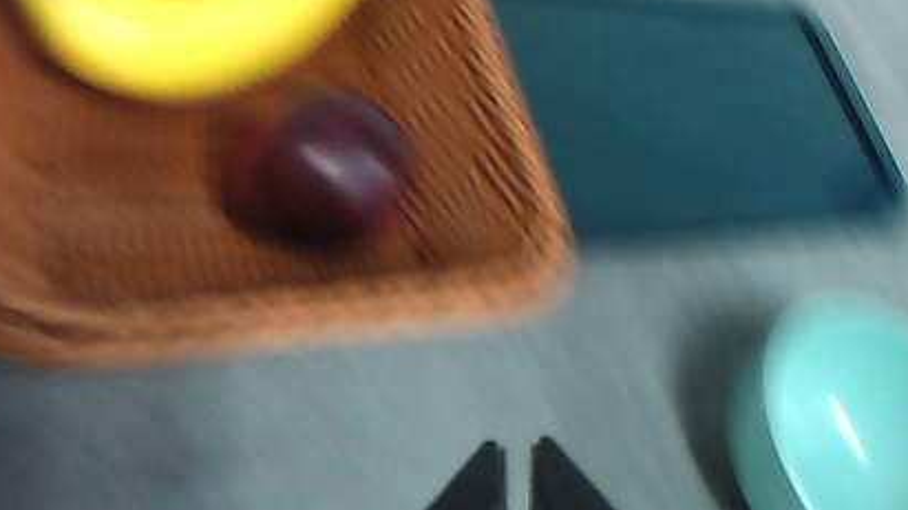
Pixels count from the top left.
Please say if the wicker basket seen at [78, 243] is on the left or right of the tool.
left
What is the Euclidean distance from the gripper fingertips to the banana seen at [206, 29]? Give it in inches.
10.5 inches
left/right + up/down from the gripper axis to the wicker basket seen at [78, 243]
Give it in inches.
left by 5.8 inches / down by 2.0 inches
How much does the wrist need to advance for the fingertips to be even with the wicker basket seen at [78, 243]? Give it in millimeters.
204 millimeters
